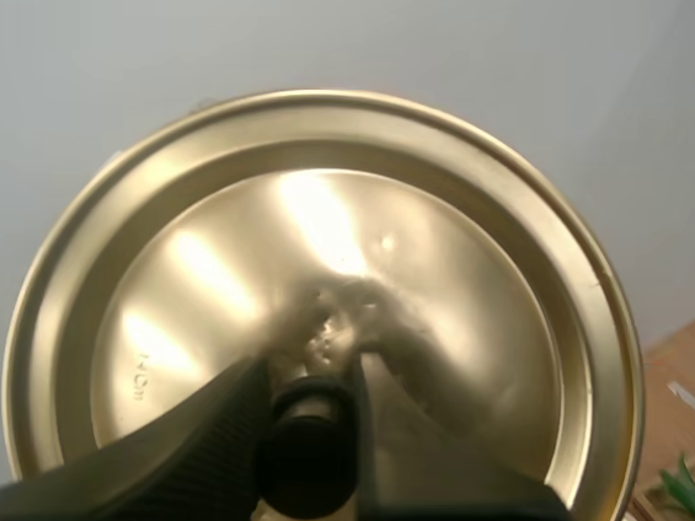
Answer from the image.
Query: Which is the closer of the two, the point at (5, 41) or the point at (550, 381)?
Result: The point at (550, 381)
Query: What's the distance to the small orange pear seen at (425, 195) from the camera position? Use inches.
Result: Not in view
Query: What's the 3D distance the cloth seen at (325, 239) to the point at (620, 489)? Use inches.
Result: Not found
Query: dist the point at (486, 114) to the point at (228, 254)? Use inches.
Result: 12.8 in
